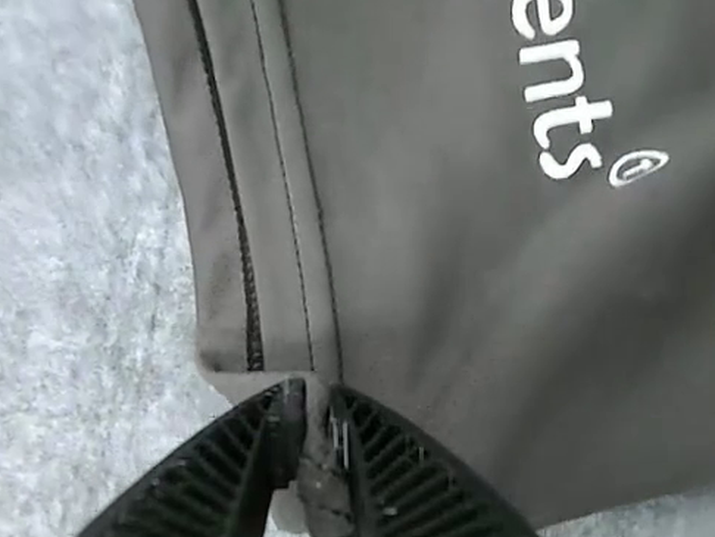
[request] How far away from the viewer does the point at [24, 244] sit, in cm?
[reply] About 16.4 centimeters
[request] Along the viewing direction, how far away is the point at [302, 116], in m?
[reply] About 0.151 meters
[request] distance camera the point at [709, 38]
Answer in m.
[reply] About 0.143 meters
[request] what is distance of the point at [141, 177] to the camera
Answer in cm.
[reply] About 16.1 centimeters
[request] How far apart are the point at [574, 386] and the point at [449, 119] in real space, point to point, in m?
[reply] About 0.065 meters
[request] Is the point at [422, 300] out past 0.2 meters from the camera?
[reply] No
